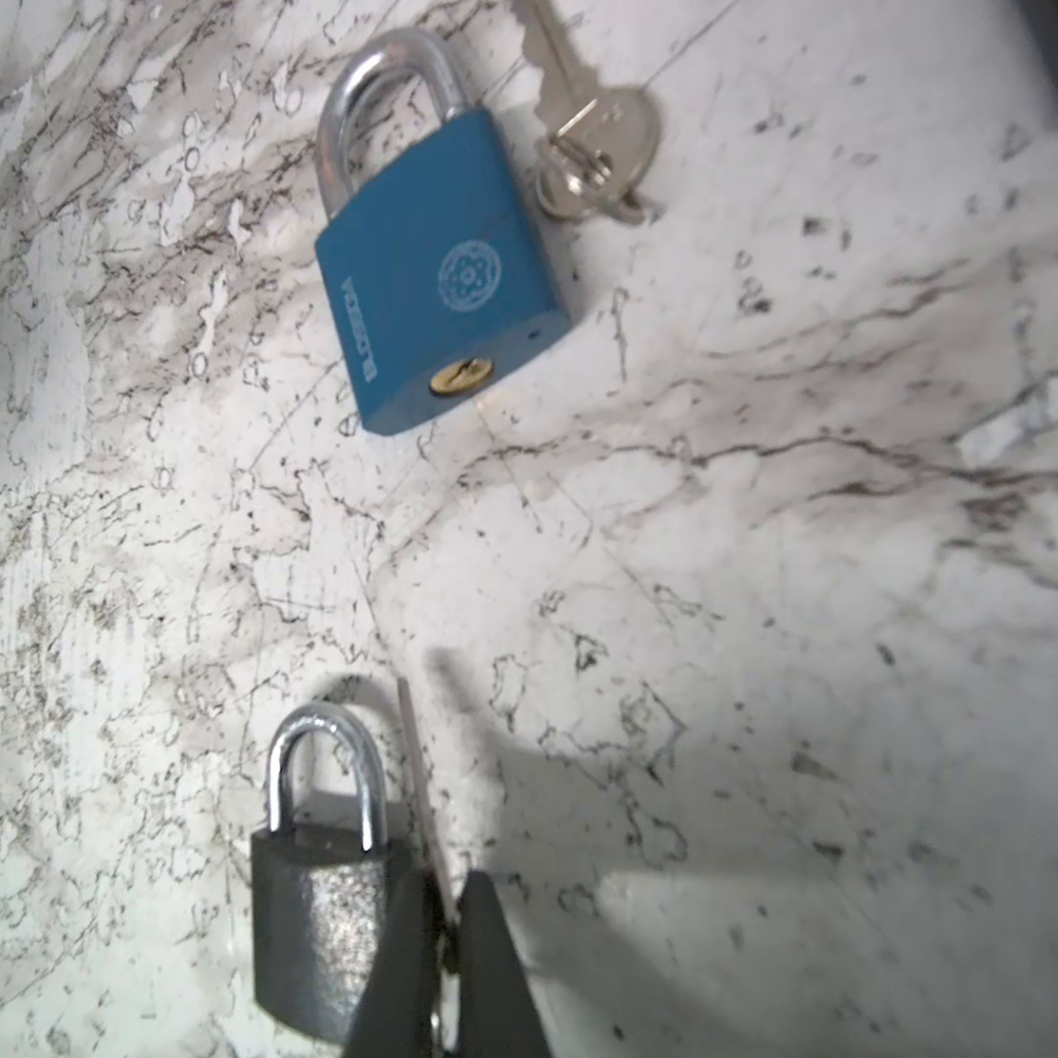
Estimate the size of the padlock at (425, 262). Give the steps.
Real span ≈ 6.1 cm
Edges: (351, 62), (474, 392)
Span in pixels = √((474 − 351)² + (392 − 62)²) = 352 px
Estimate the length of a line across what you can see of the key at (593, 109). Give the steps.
Real span ≈ 1.8 cm
Edges: (538, 117), (652, 102)
Span in pixels = √((652 − 538)² + (117 − 102)²) = 115 px
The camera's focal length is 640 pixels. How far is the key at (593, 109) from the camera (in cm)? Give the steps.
Distance = focal length × real span ÷ span in pixels = 640 × 1.8 ÷ 115 = 10.0 cm
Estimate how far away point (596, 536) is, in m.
0.097
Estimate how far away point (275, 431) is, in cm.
13.3
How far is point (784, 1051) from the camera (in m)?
0.082
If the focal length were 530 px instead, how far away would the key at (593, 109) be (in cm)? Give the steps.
Distance = focal length × real span ÷ span in pixels = 530 × 1.8 ÷ 115 = 8.3 cm
